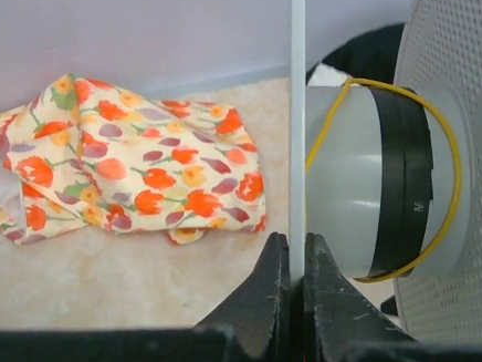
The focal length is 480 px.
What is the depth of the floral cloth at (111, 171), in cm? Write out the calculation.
True span ≈ 18.3 cm
Edges: (111, 84), (111, 231)
Span in the image = 231 − 84 = 147 px
Distance from the camera = focal length × true span ÷ span in the image = 480 × 18.3 ÷ 147 = 59.8 cm
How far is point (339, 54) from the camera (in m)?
0.73
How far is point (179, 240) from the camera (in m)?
0.59
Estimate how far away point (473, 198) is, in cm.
16.0
